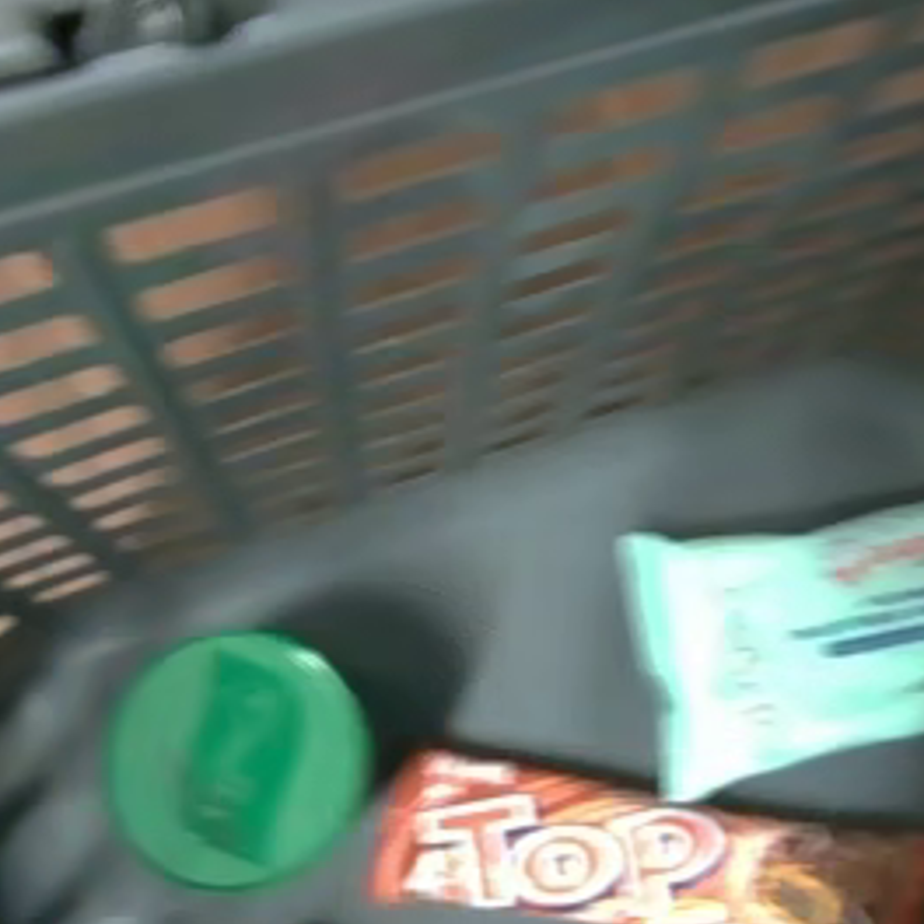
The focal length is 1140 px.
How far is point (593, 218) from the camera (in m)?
0.225
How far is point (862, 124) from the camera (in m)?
0.228
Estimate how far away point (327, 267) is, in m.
0.205
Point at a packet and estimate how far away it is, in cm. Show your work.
Pixel: (831, 638)
Edge pixels: (814, 534), (853, 748)
Size in the image = √((853 - 814)² + (748 - 534)²) = 218 px
Real size ≈ 7.1 cm
Depth = focal length × real size / size in the image = 1140 × 7.1 / 218 = 37.1 cm
